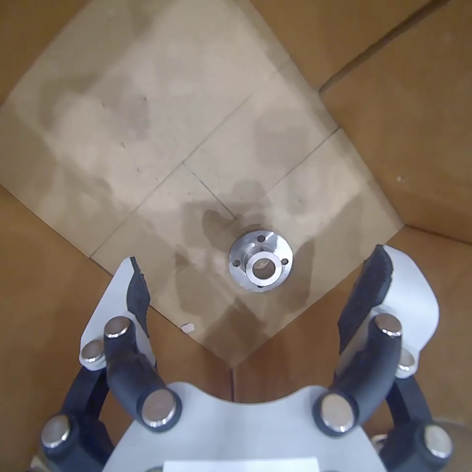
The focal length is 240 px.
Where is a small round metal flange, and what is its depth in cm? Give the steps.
Location: (243, 251)
Opposite edges: (231, 275), (289, 246)
Span in the image = √((289 - 231)² + (275 - 246)²) = 65 px
True span ≈ 5.6 cm
Depth = focal length × true span / span in the image = 240 × 5.6 / 65 = 20.7 cm
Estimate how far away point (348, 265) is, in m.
0.221
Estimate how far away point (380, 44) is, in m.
0.102
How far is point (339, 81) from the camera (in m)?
0.143
